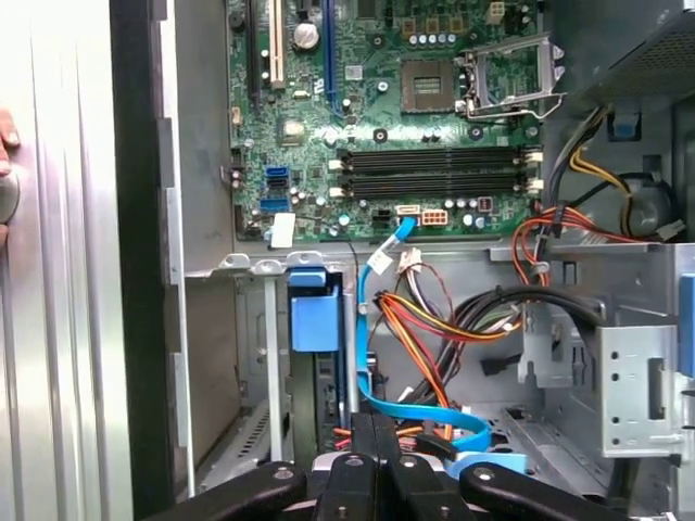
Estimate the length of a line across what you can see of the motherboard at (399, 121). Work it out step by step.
Real span: about 24.3 cm
Endpoints: (230, 121), (539, 121)
Span in the image = 539 - 230 = 309 px
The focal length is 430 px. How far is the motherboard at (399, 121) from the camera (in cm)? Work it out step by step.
Distance from the camera = focal length * real span / span in the image = 430 * 24.3 / 309 = 33.8 cm
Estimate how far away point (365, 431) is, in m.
0.14
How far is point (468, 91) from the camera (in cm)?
33.3
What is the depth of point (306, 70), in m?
0.34
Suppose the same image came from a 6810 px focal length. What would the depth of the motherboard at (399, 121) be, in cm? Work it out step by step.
Distance from the camera = focal length * real span / span in the image = 6810 * 24.3 / 309 = 535.5 cm
